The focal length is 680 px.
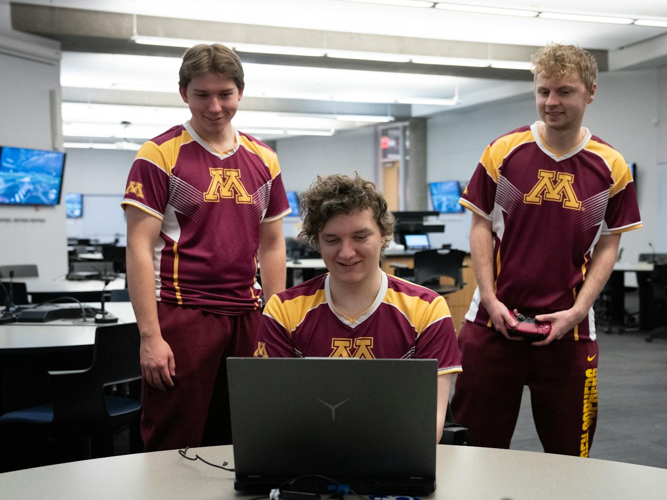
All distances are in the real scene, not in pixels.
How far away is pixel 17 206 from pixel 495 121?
8.71 meters

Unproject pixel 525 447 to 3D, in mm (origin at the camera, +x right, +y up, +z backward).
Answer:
(1068, -1101, -3790)

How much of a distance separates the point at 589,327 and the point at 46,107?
24.1ft

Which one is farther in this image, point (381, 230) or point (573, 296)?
point (573, 296)

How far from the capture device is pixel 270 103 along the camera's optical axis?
1381cm

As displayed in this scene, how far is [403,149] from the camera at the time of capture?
1509 cm

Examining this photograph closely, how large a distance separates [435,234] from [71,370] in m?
12.2

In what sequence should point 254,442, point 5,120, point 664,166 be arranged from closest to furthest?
point 254,442 < point 5,120 < point 664,166

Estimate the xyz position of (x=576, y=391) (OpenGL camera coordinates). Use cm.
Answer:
(73, -43, -205)

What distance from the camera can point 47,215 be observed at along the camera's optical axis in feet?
26.4

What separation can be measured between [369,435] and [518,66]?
886 cm

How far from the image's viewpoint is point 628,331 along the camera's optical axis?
26.1 feet

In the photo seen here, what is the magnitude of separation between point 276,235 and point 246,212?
0.20 meters

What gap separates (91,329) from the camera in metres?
3.11

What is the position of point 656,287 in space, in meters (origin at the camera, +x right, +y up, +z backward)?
(3.38, -0.40, -7.13)

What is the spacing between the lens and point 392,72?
1018 cm

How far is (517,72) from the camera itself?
1025 cm

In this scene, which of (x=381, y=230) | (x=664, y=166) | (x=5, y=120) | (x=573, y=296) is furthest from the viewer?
(x=664, y=166)

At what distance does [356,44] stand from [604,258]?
24.0 ft

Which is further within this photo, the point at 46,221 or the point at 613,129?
the point at 613,129

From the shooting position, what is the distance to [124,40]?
26.2ft

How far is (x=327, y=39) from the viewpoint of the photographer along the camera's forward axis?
28.8 feet
